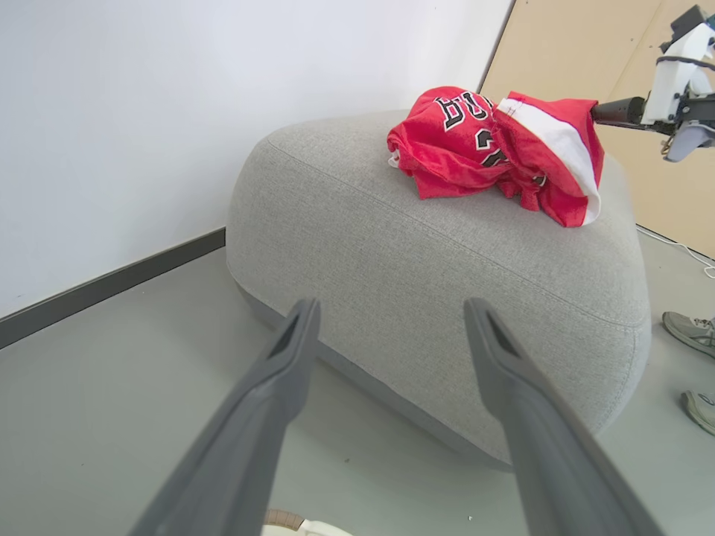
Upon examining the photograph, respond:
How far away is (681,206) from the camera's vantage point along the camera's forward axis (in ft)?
4.658

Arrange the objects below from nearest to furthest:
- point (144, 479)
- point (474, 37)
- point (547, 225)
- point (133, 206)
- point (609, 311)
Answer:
point (609, 311) → point (547, 225) → point (144, 479) → point (133, 206) → point (474, 37)

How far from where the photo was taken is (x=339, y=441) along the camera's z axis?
1.653ft

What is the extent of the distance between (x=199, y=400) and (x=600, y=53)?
1.814m

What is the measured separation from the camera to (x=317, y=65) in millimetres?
735

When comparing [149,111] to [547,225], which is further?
[149,111]

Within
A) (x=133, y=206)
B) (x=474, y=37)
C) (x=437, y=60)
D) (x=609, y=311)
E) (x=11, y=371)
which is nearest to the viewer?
(x=609, y=311)

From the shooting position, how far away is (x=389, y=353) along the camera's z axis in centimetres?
42.7

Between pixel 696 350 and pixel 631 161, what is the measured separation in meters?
0.947

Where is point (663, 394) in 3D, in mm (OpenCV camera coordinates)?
(673, 283, 715)

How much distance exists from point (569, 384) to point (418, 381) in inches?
6.39

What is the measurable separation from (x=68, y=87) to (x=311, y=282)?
35.8 centimetres

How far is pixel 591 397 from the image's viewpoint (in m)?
0.328

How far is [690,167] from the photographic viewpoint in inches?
52.87

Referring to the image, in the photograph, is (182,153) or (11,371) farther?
(182,153)

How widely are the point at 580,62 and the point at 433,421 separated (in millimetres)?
1653

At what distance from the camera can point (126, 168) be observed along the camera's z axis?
541 millimetres

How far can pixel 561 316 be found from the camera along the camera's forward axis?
12.73 inches

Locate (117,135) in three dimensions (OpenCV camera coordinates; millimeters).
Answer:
(-321, -178, 505)

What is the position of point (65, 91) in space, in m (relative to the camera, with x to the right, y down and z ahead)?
(-0.336, -0.203, 0.428)

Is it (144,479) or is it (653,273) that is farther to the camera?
(653,273)

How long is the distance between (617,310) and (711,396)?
65.3 centimetres

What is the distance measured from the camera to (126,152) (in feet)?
1.727
